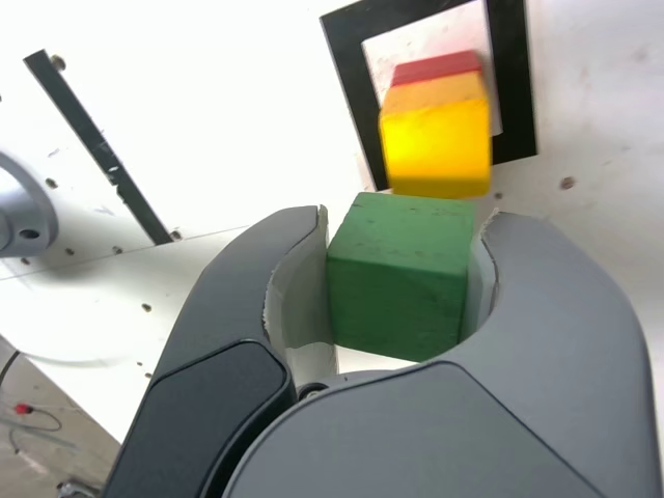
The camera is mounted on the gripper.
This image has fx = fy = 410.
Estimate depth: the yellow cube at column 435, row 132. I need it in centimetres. 15.4 cm
